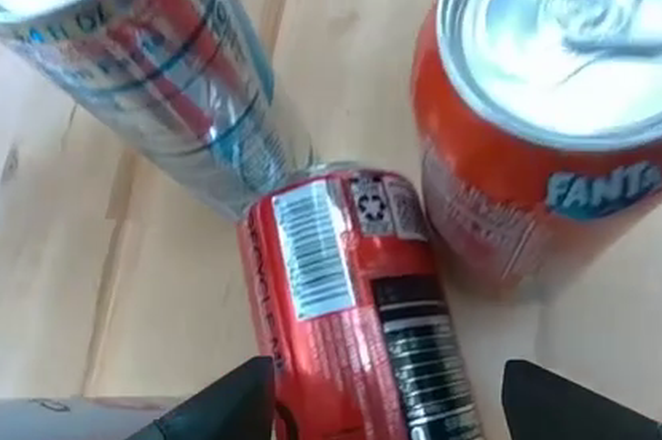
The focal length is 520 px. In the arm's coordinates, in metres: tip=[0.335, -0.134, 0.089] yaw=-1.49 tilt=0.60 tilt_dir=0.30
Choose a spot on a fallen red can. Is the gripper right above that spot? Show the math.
Fallen red can: at (370, 357)
Spot straight below the gripper: (398, 387)
Offset right in the image: about -0.006 m
Offset up in the image: about 0.009 m
Image right, in the arm's axes = (cos(yaw), sin(yaw)) = (cos(-1.49), sin(-1.49)) = (0.081, -0.997)
Image up, in the arm's axes = (-sin(yaw), cos(yaw)) = (0.997, 0.081)
Move = offset right * image right + offset up * image up = -0.006 * (0.081, -0.997) + 0.009 * (0.997, 0.081) = (0.008, 0.007) m
Goal = tip + move = (0.335, -0.134) + (0.008, 0.007) = (0.343, -0.127) m
Distance to move = sqrt(0.008^2 + 0.007^2) = 0.011 m
Lined up (within 0.02 m)? 0.011 < 0.02, so yes
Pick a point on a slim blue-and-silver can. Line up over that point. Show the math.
Slim blue-and-silver can: at (139, 78)
Spot straight below the gripper: (398, 387)
Offset right in the image: about -0.055 m
Offset up in the image: about 0.069 m
Image right, in the arm's axes = (cos(yaw), sin(yaw)) = (cos(-1.49), sin(-1.49)) = (0.081, -0.997)
Image up, in the arm's axes = (-sin(yaw), cos(yaw)) = (0.997, 0.081)
Move = offset right * image right + offset up * image up = -0.055 * (0.081, -0.997) + 0.069 * (0.997, 0.081) = (0.064, 0.060) m
Goal = tip + move = (0.335, -0.134) + (0.064, 0.060) = (0.399, -0.074) m
Distance to move = sqrt(0.064^2 + 0.060^2) = 0.088 m
Lined up before moving (within 0.02 m)? 0.088 >= 0.02, so no
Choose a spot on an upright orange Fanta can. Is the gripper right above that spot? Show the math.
Upright orange Fanta can: at (578, 128)
Spot straight below the gripper: (398, 387)
Offset right in the image: about 0.035 m
Offset up in the image: about 0.040 m
Image right, in the arm's axes = (cos(yaw), sin(yaw)) = (cos(-1.49), sin(-1.49)) = (0.081, -0.997)
Image up, in the arm's axes = (-sin(yaw), cos(yaw)) = (0.997, 0.081)
Move = offset right * image right + offset up * image up = 0.035 * (0.081, -0.997) + 0.040 * (0.997, 0.081) = (0.043, -0.032) m
Goal = tip + move = (0.335, -0.134) + (0.043, -0.032) = (0.378, -0.166) m
Distance to move = sqrt(0.043^2 + (-0.032)^2) = 0.054 m
Lined up (within 0.02 m)? 0.054 >= 0.02, so no
